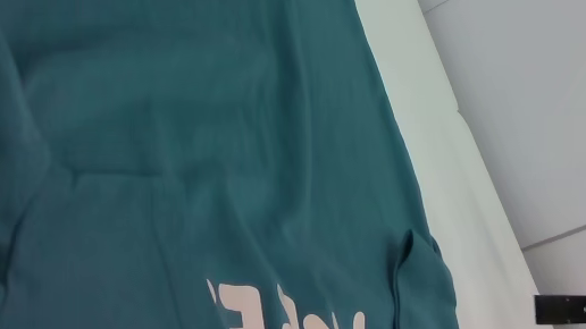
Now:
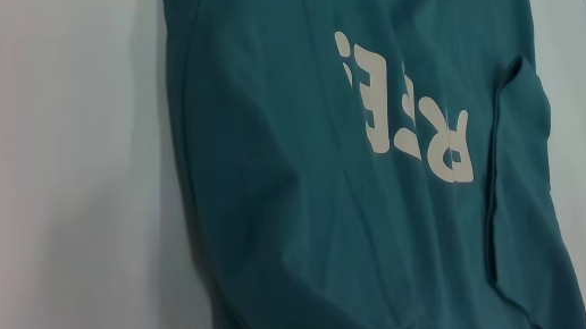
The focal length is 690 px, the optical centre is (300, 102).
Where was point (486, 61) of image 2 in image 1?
[376, 243]
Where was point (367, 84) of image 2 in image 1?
[239, 326]
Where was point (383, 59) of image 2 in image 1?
[255, 289]
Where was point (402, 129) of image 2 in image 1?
out of view
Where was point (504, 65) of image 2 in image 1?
[397, 241]
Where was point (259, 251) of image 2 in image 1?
out of view
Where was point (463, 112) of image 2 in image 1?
[359, 314]
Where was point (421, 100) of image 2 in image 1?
[306, 320]
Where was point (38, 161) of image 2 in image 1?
out of view
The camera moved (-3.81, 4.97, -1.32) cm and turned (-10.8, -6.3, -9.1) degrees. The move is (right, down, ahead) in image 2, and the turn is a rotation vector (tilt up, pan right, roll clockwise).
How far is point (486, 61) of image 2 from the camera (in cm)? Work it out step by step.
Same point in image 1: (376, 243)
Lens distortion: small
Without the rotation = (376, 243) rotated by (10.8, 6.3, 9.1) degrees = (438, 129)
Parallax in y = 129 - 61 = 68 px
Pixels from centre = 129 - 102 = 27 px
Depth = (focal length * move down - pixels from centre * move ahead) / parallax = (690 * 4.97 - 27 * (-1.32)) / 68 = (3429.3 - (-35.64)) / 68 = 3464.94 / 68 = 51.0 cm
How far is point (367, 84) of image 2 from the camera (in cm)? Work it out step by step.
Same point in image 1: (239, 326)
Lens distortion: small
Without the rotation = (239, 326) rotated by (10.8, 6.3, 9.1) degrees = (293, 183)
Parallax in y = 183 - 84 = 99 px
Pixels from centre = 183 - 102 = 81 px
Depth = (focal length * move down - pixels from centre * move ahead) / parallax = (690 * 4.97 - 81 * (-1.32)) / 99 = (3429.3 - (-106.92)) / 99 = 3536.22 / 99 = 35.7 cm
